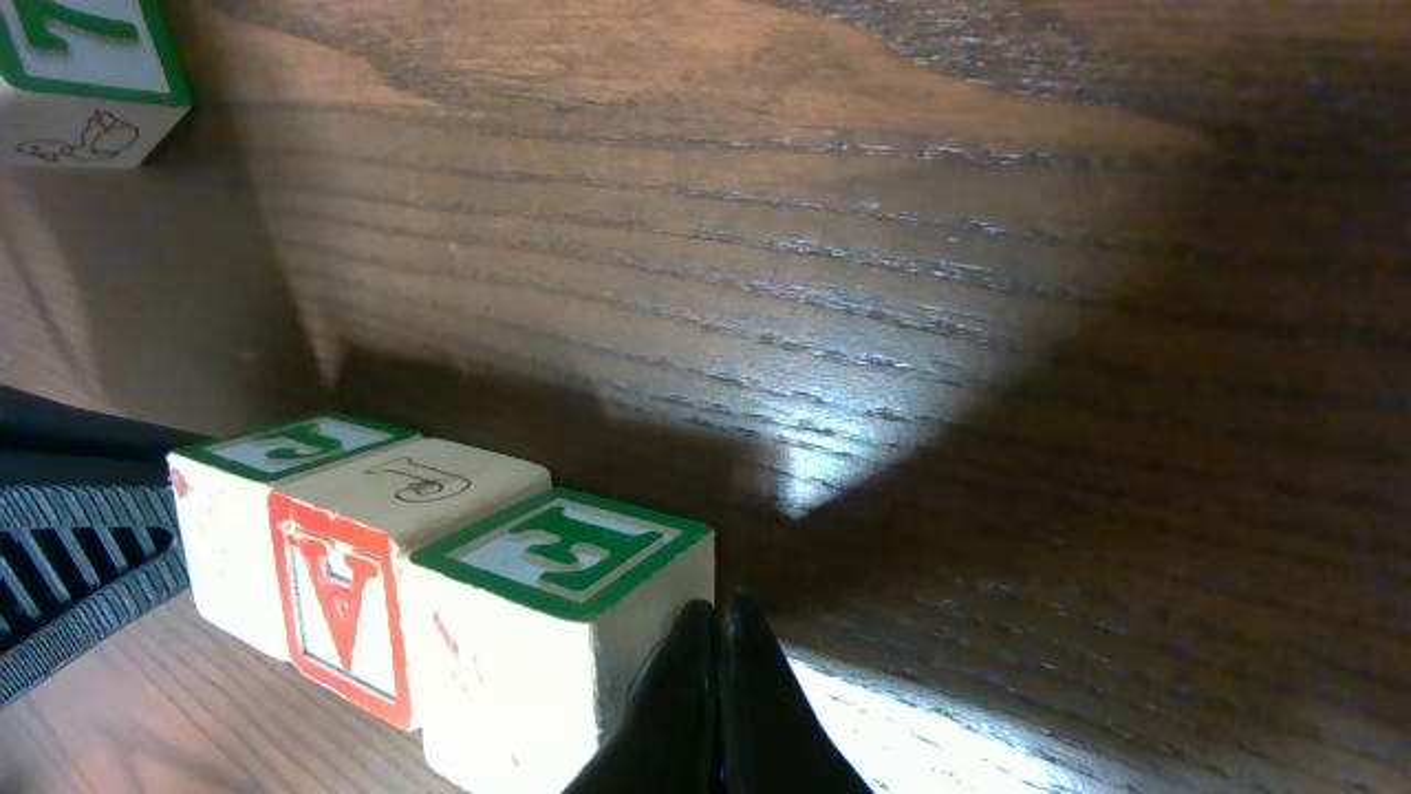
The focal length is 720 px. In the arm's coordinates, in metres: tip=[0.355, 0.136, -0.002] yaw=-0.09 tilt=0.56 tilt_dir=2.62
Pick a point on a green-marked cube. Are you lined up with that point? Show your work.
Green-marked cube: pixel (89, 78)
Going straight down, the gripper lands at: (697, 656)
Offset right in the image ≈ -0.125 m
Offset up in the image ≈ 0.084 m
Image right, in the arm's axes = (cos(yaw), sin(yaw)) = (cos(-0.09), sin(-0.09)) = (0.996, -0.090)
Image up, in the arm's axes = (-sin(yaw), cos(yaw)) = (0.090, 0.996)
Move = offset right * image right + offset up * image up = -0.125 * (0.996, -0.090) + 0.084 * (0.090, 0.996) = (-0.117, 0.095) m
New position = tip + move = (0.355, 0.136) + (-0.117, 0.095) = (0.238, 0.231) m
Length of the move = sqrt((-0.117)^2 + 0.095^2) = 0.151 m
Lined up (within 0.02 m)? 0.151 >= 0.02, so no
